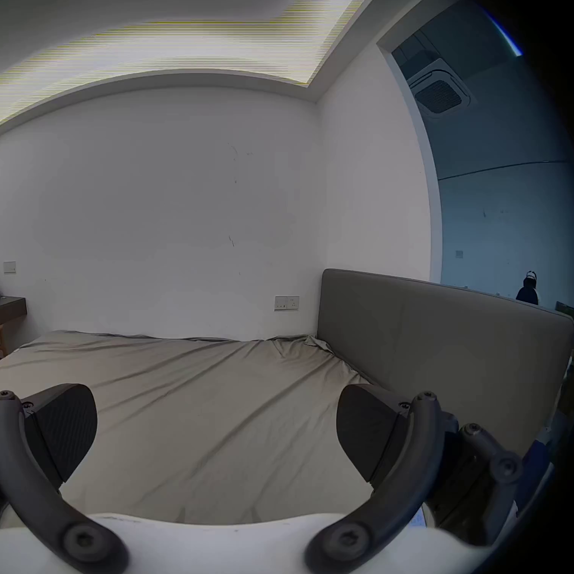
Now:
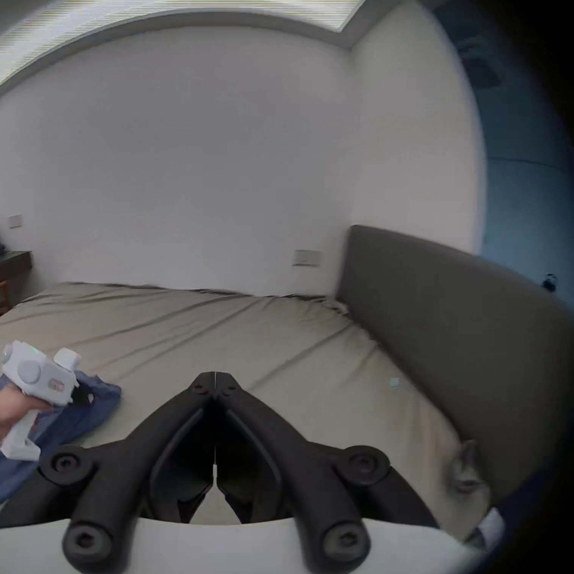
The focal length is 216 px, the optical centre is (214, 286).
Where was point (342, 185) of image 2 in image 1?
[315, 232]
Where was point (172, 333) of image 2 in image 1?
[167, 379]
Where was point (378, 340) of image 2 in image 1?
[358, 370]
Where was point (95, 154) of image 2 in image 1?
[89, 210]
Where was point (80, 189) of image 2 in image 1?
[75, 242]
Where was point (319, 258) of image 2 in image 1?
[297, 302]
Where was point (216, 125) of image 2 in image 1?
[199, 185]
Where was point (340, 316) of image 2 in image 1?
[321, 352]
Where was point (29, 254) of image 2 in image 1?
[24, 301]
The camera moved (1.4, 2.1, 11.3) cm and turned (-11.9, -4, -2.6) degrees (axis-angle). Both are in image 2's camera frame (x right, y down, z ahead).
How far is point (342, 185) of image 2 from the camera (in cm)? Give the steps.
Match in image 1: (315, 232)
Lens distortion: too large to triangulate
Depth ~ 108.9 cm
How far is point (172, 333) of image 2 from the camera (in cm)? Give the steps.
Match in image 1: (167, 379)
Lens distortion: too large to triangulate
Depth ~ 88.0 cm
